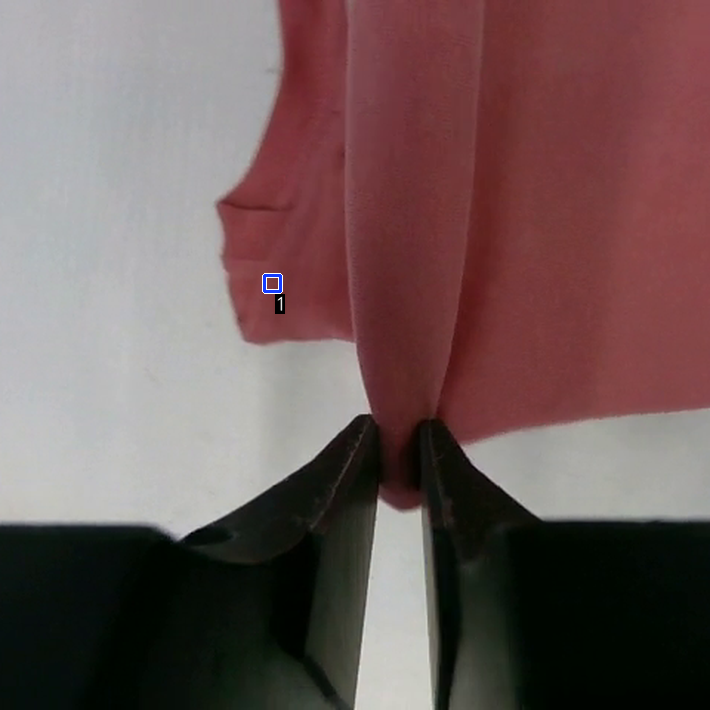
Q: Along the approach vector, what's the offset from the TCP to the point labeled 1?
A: 0.075m.
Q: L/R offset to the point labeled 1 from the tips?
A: Left 0.049m.
